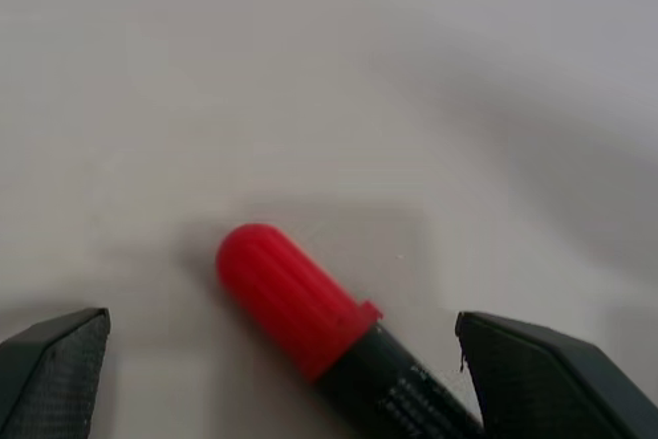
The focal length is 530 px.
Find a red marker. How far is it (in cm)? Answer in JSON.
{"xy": [340, 345], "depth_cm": 9.5}
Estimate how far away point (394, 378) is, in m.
0.09
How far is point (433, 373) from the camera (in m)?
0.10
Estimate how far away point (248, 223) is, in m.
0.11
